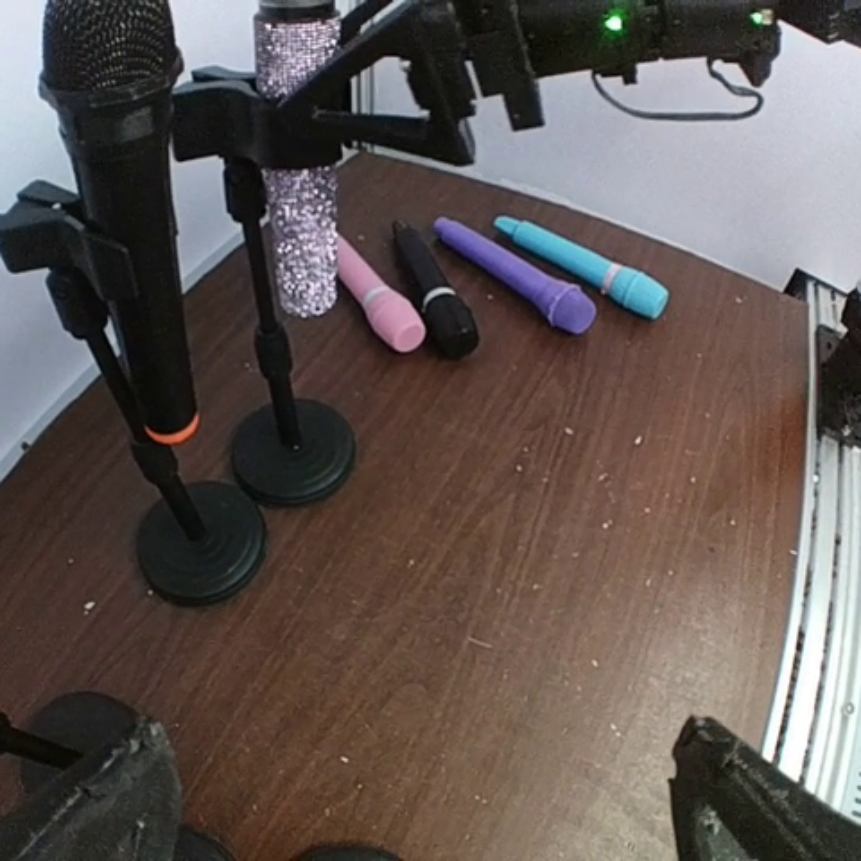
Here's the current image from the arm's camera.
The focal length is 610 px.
Which direction, left or right, do you sweep the glitter mic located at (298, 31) to get it farther from the gripper, as the camera sees it? -> Left
If I push the black stand located at (201, 539) from its left side, will it move toward the centre or away from the centre of the photo? -> Toward the centre
To bring the glitter mic to the middle of the view, should the image content be dragged right or left? -> Right
